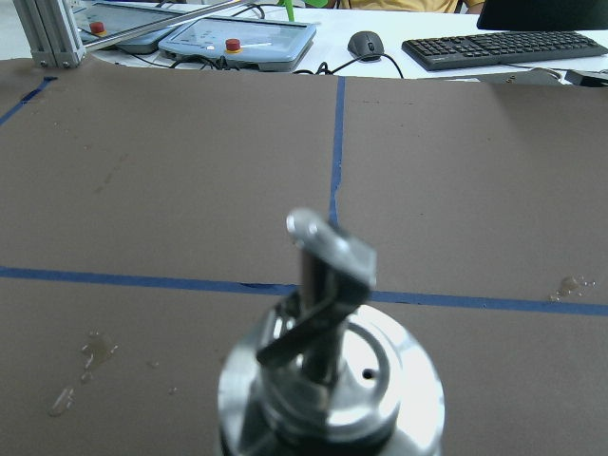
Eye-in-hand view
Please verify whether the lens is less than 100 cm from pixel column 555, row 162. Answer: yes
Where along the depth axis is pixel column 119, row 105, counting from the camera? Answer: I'd say 55.2 cm.
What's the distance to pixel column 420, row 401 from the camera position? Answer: The camera is 10.3 cm from pixel column 420, row 401.
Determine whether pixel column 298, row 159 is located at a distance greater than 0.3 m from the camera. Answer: yes
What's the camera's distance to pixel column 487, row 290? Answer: Looks like 33.8 cm.
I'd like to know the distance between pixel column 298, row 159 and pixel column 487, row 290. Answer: Somewhere around 23.2 cm.
